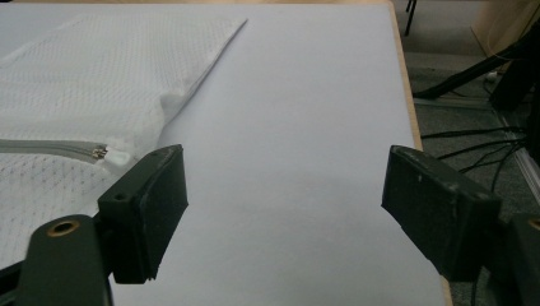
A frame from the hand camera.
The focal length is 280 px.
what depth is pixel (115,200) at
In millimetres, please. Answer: about 65 mm
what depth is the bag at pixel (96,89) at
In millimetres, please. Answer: about 289 mm
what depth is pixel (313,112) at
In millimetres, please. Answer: about 230 mm
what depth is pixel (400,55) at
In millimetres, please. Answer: about 282 mm
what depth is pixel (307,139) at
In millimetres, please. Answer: about 209 mm
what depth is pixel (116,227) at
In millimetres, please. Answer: about 66 mm
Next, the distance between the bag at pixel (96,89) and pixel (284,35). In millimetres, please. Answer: about 221 mm
